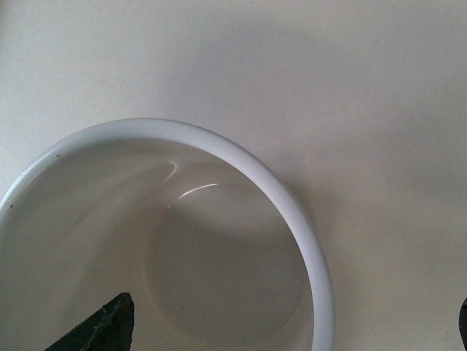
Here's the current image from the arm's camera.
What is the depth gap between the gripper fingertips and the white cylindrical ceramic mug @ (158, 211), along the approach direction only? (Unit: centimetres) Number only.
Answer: 8.4
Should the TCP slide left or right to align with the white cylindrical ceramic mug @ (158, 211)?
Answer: left
